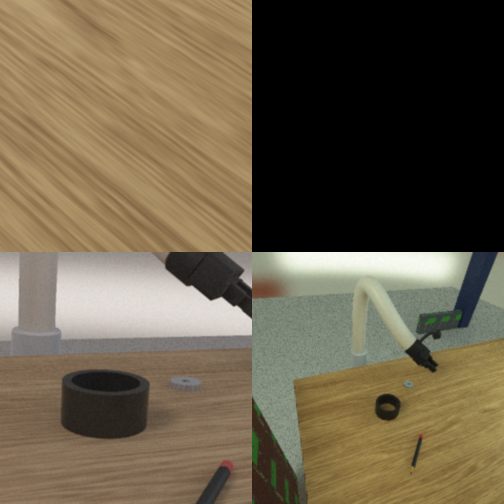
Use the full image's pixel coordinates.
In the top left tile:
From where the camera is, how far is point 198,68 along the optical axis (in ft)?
1.156

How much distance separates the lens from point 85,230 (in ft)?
0.879

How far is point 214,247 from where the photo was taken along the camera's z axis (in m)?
0.274

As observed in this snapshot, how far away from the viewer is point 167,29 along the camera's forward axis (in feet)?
1.219

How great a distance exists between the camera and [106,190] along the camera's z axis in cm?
28.5

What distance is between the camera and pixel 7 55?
1.101 feet

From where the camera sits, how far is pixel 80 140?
11.92 inches
